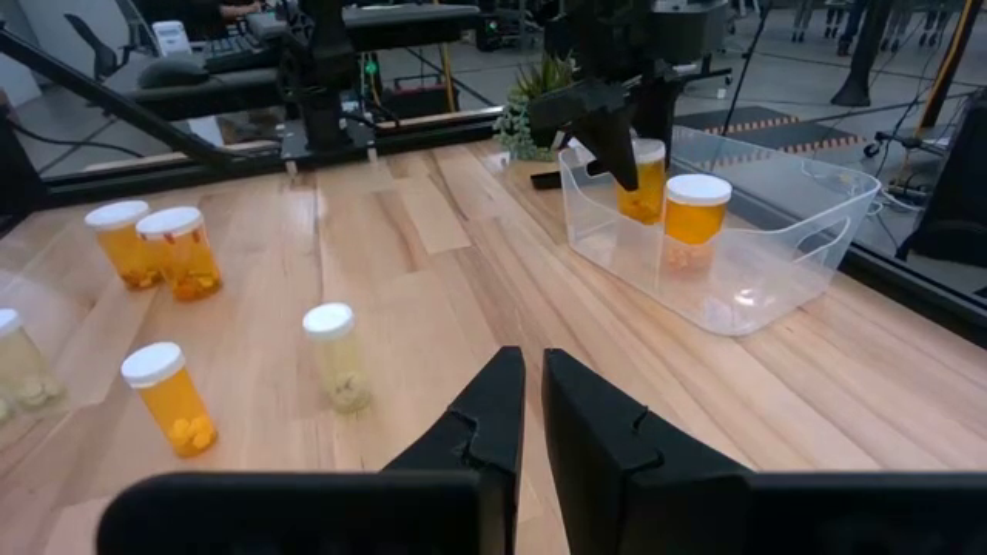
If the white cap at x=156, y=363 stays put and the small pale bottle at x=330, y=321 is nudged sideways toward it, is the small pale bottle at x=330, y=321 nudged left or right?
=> left
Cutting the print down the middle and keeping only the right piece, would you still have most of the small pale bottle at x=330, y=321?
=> no
